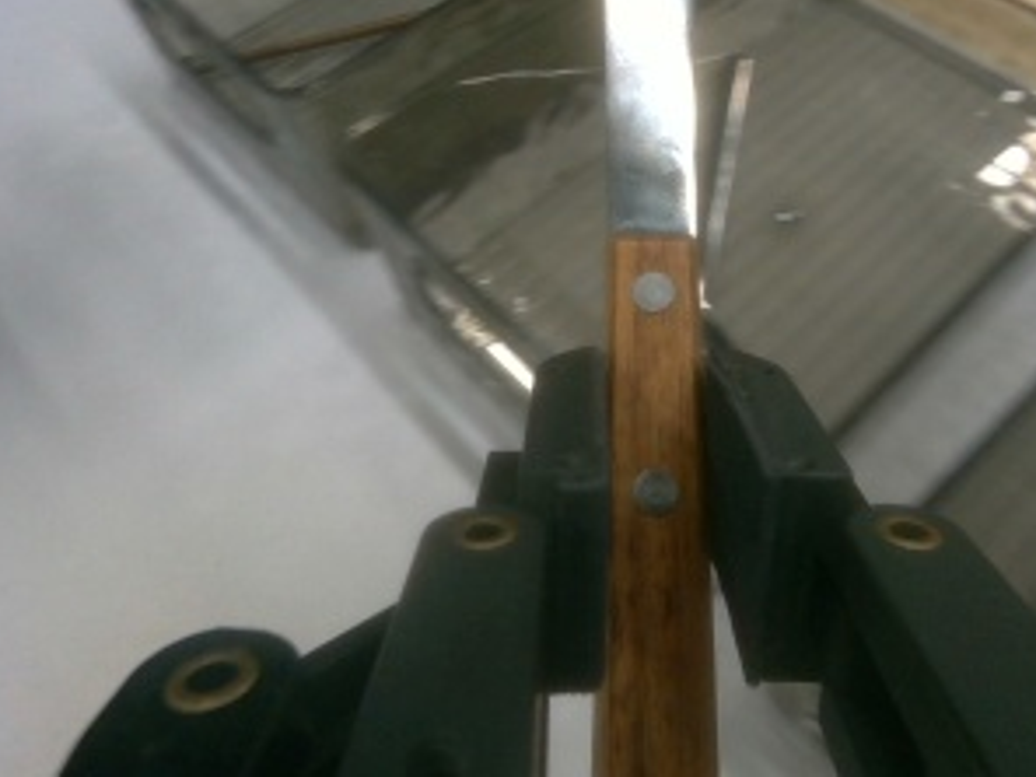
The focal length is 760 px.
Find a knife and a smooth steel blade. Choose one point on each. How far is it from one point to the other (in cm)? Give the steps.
Knife: pixel (656, 698), depth ~ 7.9 cm
Smooth steel blade: pixel (666, 155), depth ~ 9.9 cm
Difference across the image ~ 6.2 cm
Depth difference = 9.9 - 7.9 = 2.0 cm
Total distance = sqrt(difference across the image**2 + depth difference**2) = sqrt(6.2**2 + 2.0**2) = 6.5 cm
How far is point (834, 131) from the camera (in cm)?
31.0
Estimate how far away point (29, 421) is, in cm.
25.7
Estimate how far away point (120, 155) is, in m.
0.319
